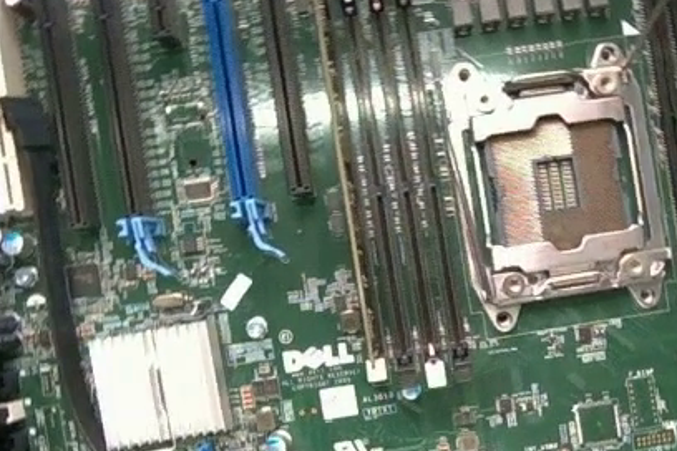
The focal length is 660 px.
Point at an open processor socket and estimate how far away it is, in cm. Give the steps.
Location: (556, 184)
Endpoints: (539, 73), (574, 294)
Span in pixels = √((574 - 539)² + (294 - 73)²) = 224 px
True span ≈ 8.4 cm
Distance from the camera = focal length × true span / span in pixels = 660 × 8.4 / 224 = 24.8 cm
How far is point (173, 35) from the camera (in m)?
0.238
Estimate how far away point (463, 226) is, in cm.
24.9
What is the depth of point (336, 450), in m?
0.247
